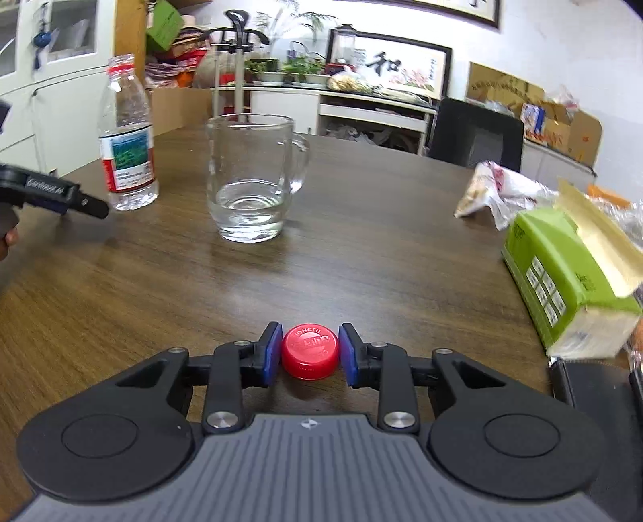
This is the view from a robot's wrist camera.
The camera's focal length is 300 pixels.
Question: Am I right that pixel [363, 9] is closer to the camera than pixel [524, 369], or not?
1. No
2. Yes
Answer: 1.

Question: Which is the far one, pixel [336, 283] or pixel [173, 23]?
1. pixel [336, 283]
2. pixel [173, 23]
Answer: 2.

Question: Does pixel [75, 118] or pixel [193, 47] sit farther from the camera?
1. pixel [75, 118]
2. pixel [193, 47]
Answer: 2.

Question: How far do you reckon pixel [173, 23] is from pixel [332, 24]?
1. 2.0 ft
2. 3.8 ft
3. 1.1 ft
Answer: 2.

Question: Checking: how far is pixel [332, 24] from my camera right now?
1. 5.2 ft
2. 2.5 ft
Answer: 1.

